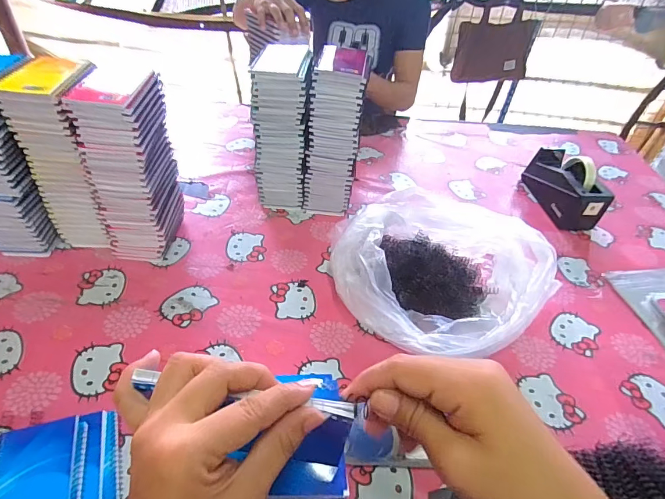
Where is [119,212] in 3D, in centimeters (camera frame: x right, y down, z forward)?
(-35.2, -6.1, 64.6)

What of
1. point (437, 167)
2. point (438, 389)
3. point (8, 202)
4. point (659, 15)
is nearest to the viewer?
point (438, 389)

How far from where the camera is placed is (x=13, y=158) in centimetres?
58.7

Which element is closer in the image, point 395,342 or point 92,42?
point 395,342

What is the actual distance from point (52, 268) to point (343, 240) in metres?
0.505

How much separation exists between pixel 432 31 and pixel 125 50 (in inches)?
50.34

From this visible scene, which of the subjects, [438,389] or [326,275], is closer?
[438,389]

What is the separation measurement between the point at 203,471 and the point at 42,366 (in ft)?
1.653

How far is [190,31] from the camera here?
1.618m

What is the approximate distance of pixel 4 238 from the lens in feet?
2.186

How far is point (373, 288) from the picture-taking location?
24.67 inches

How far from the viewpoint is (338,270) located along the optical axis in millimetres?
680

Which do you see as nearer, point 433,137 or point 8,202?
point 8,202

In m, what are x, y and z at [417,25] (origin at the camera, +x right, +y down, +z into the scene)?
(0.241, -0.636, 1.161)

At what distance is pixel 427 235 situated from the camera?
771mm

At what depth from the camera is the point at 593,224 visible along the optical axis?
2.922ft

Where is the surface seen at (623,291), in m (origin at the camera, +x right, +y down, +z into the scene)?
(0.545, 0.078, 0.785)

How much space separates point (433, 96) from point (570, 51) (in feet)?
1.794

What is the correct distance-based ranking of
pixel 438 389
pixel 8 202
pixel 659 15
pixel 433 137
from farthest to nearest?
pixel 659 15 → pixel 433 137 → pixel 8 202 → pixel 438 389

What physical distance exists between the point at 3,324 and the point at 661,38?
226.6 cm

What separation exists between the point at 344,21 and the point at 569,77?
1121 millimetres

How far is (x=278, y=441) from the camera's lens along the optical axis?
0.708 ft

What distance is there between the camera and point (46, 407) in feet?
1.646
